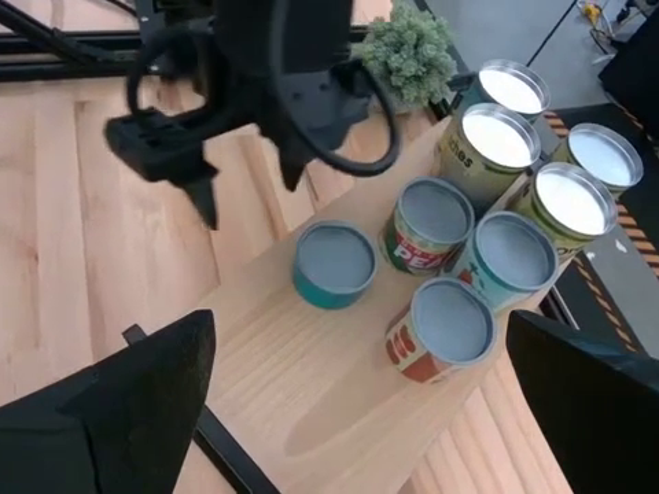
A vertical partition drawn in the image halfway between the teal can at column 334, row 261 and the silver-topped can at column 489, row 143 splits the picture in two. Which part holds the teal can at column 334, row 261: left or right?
Left

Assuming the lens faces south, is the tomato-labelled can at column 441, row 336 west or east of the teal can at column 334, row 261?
West

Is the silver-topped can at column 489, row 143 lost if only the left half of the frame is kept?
Yes

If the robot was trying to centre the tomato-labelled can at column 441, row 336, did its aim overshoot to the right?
No

